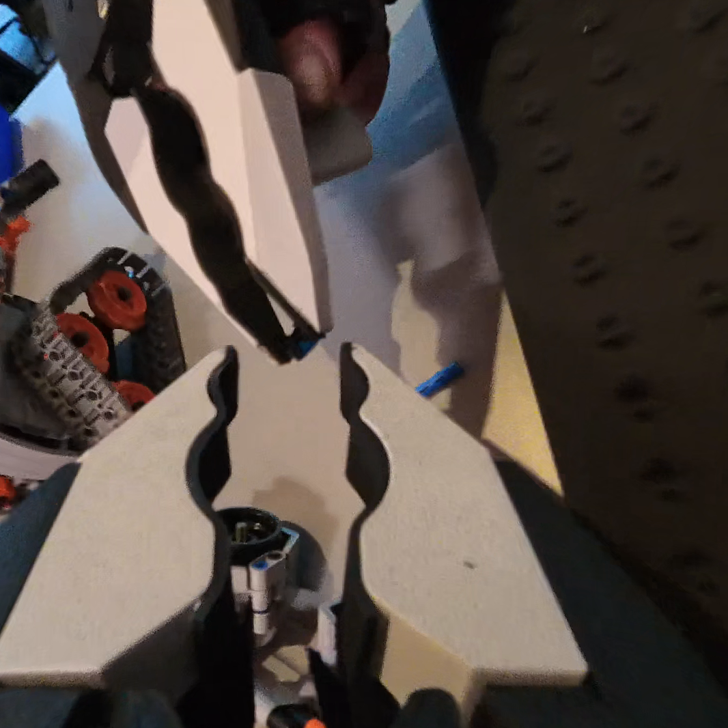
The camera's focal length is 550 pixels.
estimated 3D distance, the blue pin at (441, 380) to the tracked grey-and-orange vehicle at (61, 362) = 16.7 cm.
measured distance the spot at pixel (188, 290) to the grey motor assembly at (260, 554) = 17.8 cm.
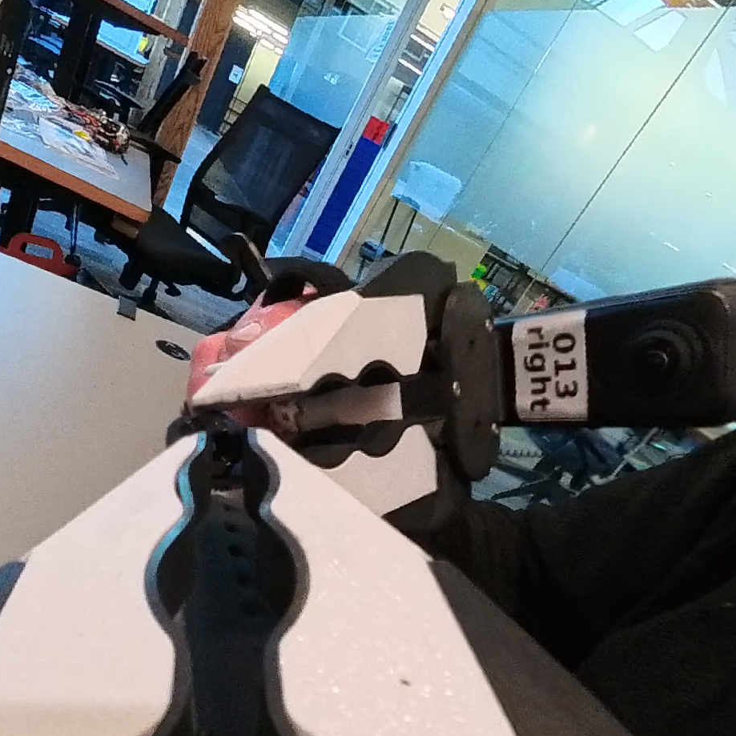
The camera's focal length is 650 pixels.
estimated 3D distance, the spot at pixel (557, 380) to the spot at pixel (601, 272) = 332.6 cm.
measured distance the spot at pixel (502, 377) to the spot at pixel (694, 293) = 7.2 cm.
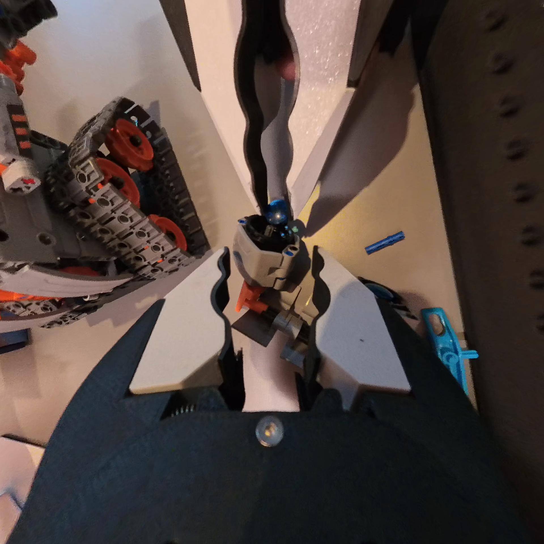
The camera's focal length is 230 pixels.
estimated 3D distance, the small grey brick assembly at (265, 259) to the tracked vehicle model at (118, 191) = 8.6 cm.
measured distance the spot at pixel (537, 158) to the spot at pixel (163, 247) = 20.6 cm.
